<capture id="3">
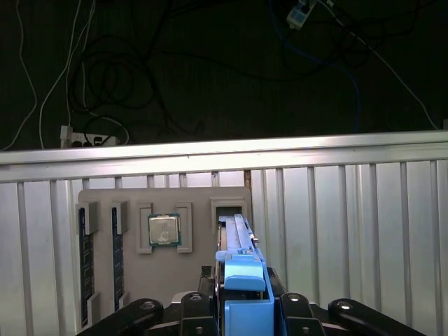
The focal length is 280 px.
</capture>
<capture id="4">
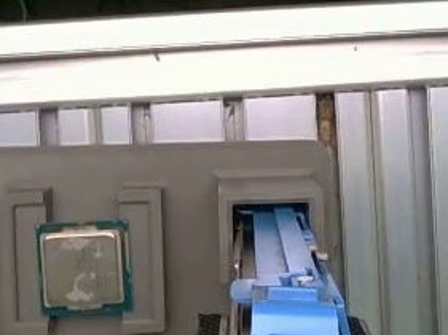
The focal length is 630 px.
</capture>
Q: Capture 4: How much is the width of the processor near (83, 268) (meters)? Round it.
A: 0.04 m
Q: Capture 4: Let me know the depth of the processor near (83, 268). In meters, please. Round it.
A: 0.25 m
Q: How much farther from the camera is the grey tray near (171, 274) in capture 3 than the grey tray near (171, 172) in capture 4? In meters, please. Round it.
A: 0.07 m
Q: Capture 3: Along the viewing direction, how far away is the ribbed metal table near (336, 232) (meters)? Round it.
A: 0.35 m
